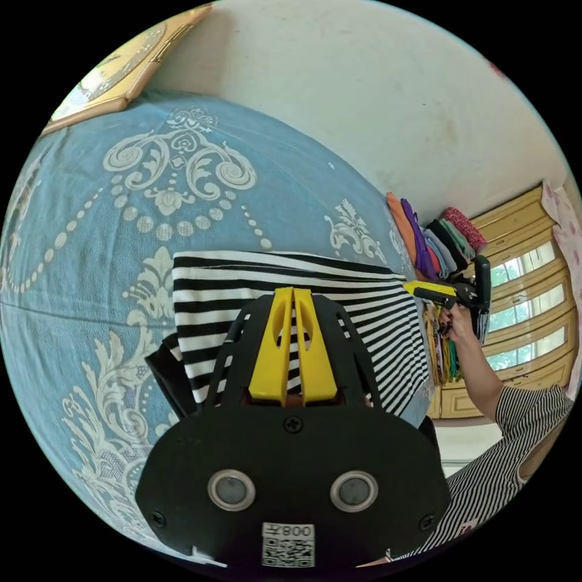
Prompt: Which is closest to the camera between the surface at <219, 188> and the surface at <323, 235>? Answer in a sentence.
Response: That's the surface at <219, 188>.

Prompt: What distance is the surface at <287, 214> from the camera at? (in inches) Tell me briefly.
Response: Roughly 18.2 inches from the viewpoint.

Prompt: Looking at this photo, is the surface at <417, 183> farther from the camera than the surface at <188, 195>? (yes/no)
Response: yes

